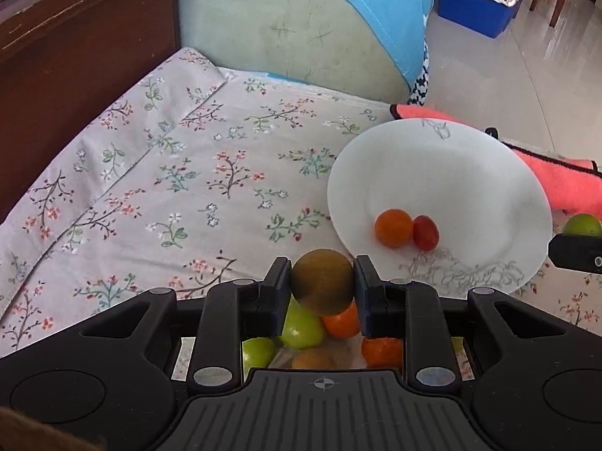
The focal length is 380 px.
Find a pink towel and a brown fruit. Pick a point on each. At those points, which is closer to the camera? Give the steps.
Pink towel: pixel (575, 186), depth: about 32.7 cm
Brown fruit: pixel (323, 273), depth: about 14.0 cm
Comparison: 14.0 < 32.7
Closer: brown fruit
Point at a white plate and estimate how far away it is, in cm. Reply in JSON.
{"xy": [448, 173], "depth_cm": 35.9}
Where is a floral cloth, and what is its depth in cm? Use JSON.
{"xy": [198, 179], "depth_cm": 33.6}
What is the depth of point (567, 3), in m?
2.883
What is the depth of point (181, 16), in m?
0.464
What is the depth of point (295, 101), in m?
0.452
